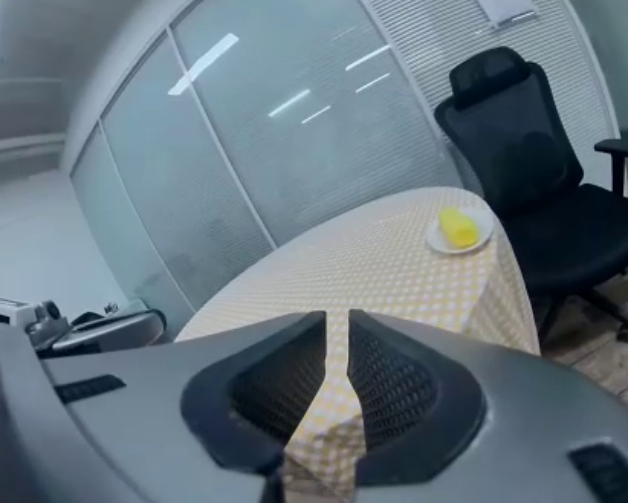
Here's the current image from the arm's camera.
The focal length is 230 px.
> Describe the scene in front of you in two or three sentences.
My gripper's jaws are in the foreground, facing a table covered with a yellow and white checkered cloth. A yellow object sits on a white plate there, and a black office chair with a headrest stands to the right. Behind the table is a wall of glass panels with blinds and reflections of ceiling lights.
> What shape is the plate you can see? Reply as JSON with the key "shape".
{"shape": "round"}
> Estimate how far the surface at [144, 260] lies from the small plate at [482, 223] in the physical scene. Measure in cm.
243.0cm.
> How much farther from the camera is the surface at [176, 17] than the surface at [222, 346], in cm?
83.6cm.
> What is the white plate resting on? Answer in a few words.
A table with a checkered tablecloth
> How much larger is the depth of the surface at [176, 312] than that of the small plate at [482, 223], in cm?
173.0cm.
